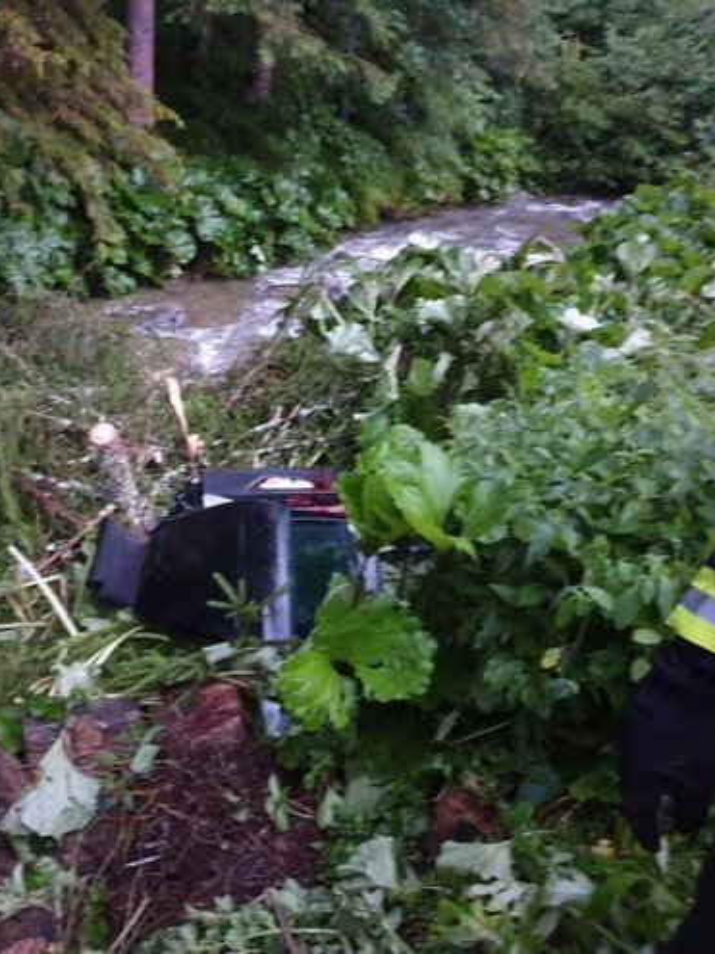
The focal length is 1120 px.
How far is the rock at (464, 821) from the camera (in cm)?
265.5
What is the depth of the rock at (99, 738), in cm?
317.6
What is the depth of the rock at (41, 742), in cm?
320.9
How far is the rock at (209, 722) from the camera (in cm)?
302.1
